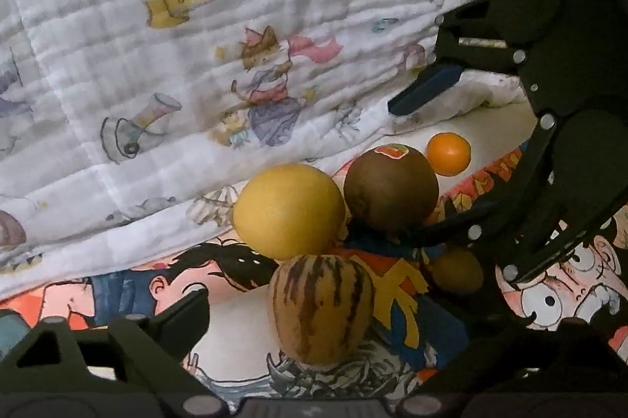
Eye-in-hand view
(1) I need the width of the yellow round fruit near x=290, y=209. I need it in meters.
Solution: 0.058m wide.
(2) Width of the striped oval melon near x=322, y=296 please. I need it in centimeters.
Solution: 4.4cm wide.
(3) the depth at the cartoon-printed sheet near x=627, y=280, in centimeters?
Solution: 19.3cm from the camera.
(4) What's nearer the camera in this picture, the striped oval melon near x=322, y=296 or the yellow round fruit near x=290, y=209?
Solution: The nearer one is the striped oval melon.
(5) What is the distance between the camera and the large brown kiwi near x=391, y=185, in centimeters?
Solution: Depth: 21.2cm.
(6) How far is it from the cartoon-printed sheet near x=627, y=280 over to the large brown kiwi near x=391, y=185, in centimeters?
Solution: The distance is about 19.3cm.
